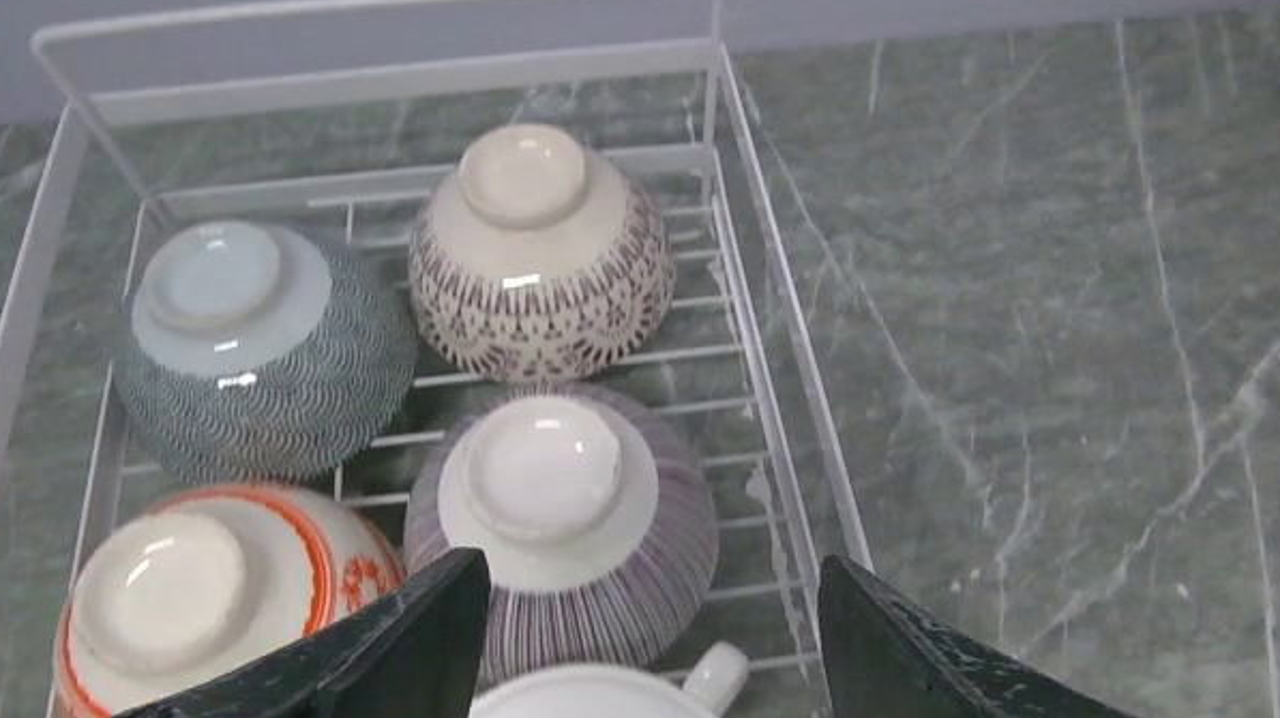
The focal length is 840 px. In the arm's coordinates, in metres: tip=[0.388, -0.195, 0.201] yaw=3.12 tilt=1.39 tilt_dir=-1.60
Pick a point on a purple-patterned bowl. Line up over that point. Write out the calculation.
Purple-patterned bowl: pixel (582, 498)
Going straight down, the gripper lands at: (663, 712)
Error right in the picture ~ -0.024 m
Error up in the picture ~ 0.058 m
Picture right, in the arm's axes = (cos(yaw), sin(yaw)) = (cos(3.12), sin(3.12)) = (-1.000, 0.022)
Picture up, in the arm's axes = (-sin(yaw), cos(yaw)) = (-0.022, -1.000)
Move = error right * picture right + error up * picture up = -0.024 * (-1.000, 0.022) + 0.058 * (-0.022, -1.000) = (0.023, -0.059) m
Goal = tip + move = (0.388, -0.195) + (0.023, -0.059) = (0.411, -0.254) m
Distance to move = sqrt(0.023**2 + (-0.059)**2) = 0.063 m
Lined up before the move (within 0.02 m)? 0.063 >= 0.02, so no
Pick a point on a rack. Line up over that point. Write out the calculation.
Rack: pixel (706, 371)
Going straight down, the gripper lands at: (663, 712)
Error right in the picture ~ 0.019 m
Error up in the picture ~ 0.178 m
Picture right, in the arm's axes = (cos(yaw), sin(yaw)) = (cos(3.12), sin(3.12)) = (-1.000, 0.022)
Picture up, in the arm's axes = (-sin(yaw), cos(yaw)) = (-0.022, -1.000)
Move = error right * picture right + error up * picture up = 0.019 * (-1.000, 0.022) + 0.178 * (-0.022, -1.000) = (-0.023, -0.178) m
Goal = tip + move = (0.388, -0.195) + (-0.023, -0.178) = (0.365, -0.373) m
Distance to move = sqrt((-0.023)**2 + (-0.178)**2) = 0.179 m
Lined up before the move (within 0.02 m)? 0.179 >= 0.02, so no
